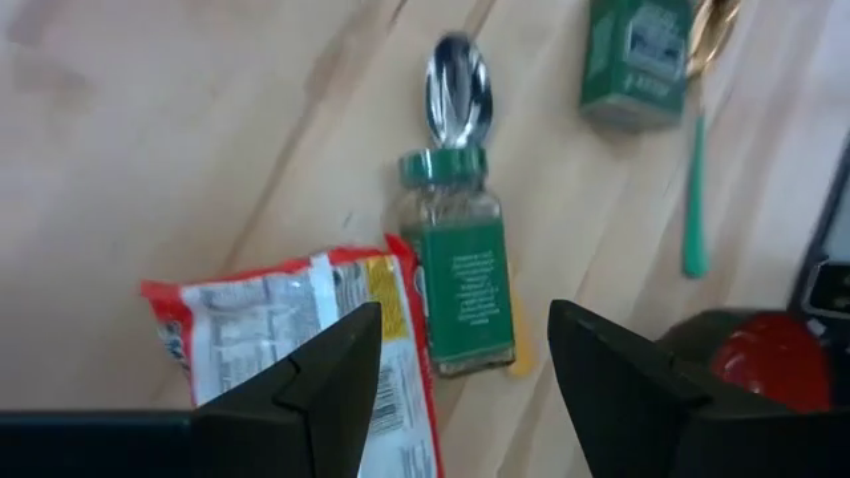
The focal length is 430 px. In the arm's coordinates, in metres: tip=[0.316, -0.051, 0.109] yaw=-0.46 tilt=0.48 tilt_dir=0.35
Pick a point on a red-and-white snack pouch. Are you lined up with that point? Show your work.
Red-and-white snack pouch: pixel (286, 337)
Spot straight below the gripper: (383, 283)
Gap right in the picture ~ -0.042 m
Gap up in the picture ~ -0.021 m
Picture right, in the arm's axes = (cos(yaw), sin(yaw)) = (cos(-0.46), sin(-0.46)) = (0.896, -0.444)
Picture up, in the arm's axes = (-sin(yaw), cos(yaw)) = (0.444, 0.896)
Move = gap right * picture right + gap up * picture up = -0.042 * (0.896, -0.444) + (-0.021) * (0.444, 0.896) = (-0.047, 0.000) m
Goal = tip + move = (0.316, -0.051) + (-0.047, 0.000) = (0.269, -0.051) m
Distance to move = sqrt((-0.047)**2 + 0.000**2) = 0.047 m
Lined up (within 0.02 m)? 0.047 >= 0.02, so no
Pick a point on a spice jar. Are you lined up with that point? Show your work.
Spice jar: pixel (454, 271)
Spot straight below the gripper: (383, 283)
Gap right in the picture ~ 0.030 m
Gap up in the picture ~ 0.005 m
Picture right, in the arm's axes = (cos(yaw), sin(yaw)) = (cos(-0.46), sin(-0.46)) = (0.896, -0.444)
Picture up, in the arm's axes = (-sin(yaw), cos(yaw)) = (0.444, 0.896)
Move = gap right * picture right + gap up * picture up = 0.030 * (0.896, -0.444) + 0.005 * (0.444, 0.896) = (0.029, -0.009) m
Goal = tip + move = (0.316, -0.051) + (0.029, -0.009) = (0.345, -0.060) m
Distance to move = sqrt(0.029**2 + (-0.009)**2) = 0.030 m
Lined up (within 0.02 m)? 0.030 >= 0.02, so no
